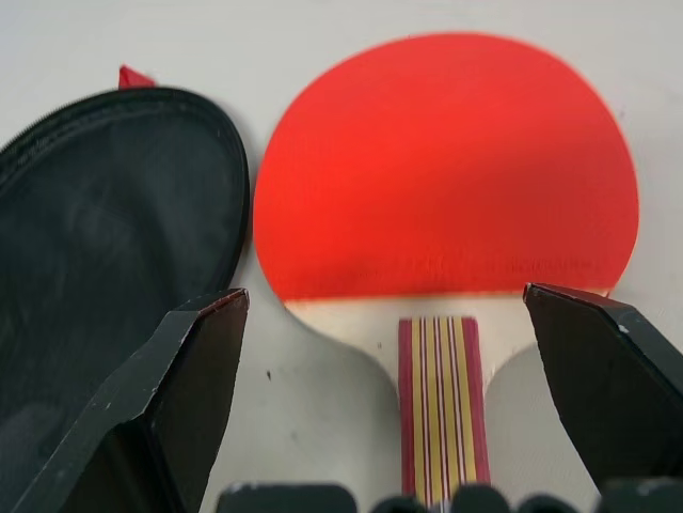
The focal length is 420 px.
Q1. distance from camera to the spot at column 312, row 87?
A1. around 193 millimetres

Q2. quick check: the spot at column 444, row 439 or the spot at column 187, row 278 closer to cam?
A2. the spot at column 444, row 439

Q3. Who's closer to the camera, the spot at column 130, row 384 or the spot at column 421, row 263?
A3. the spot at column 130, row 384

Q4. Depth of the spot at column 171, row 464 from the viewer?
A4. around 63 millimetres

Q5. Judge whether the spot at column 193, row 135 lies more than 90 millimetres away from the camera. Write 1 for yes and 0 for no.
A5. 1

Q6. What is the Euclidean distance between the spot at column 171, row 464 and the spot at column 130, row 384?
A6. around 13 millimetres

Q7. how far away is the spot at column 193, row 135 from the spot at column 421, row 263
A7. around 138 millimetres

